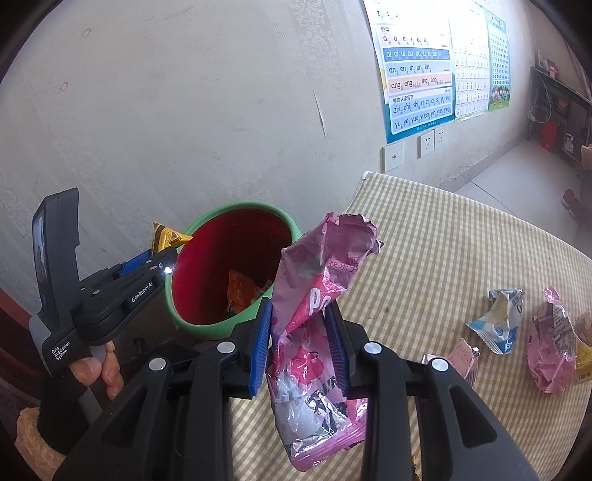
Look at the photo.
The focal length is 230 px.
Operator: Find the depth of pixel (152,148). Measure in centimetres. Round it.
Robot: 34cm
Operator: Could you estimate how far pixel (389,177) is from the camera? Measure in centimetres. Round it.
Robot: 39cm
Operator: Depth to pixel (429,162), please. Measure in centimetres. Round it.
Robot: 70cm
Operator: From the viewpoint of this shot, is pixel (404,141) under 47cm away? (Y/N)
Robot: N
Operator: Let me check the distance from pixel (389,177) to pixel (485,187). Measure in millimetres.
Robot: 968mm
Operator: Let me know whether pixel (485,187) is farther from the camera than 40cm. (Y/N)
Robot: Y
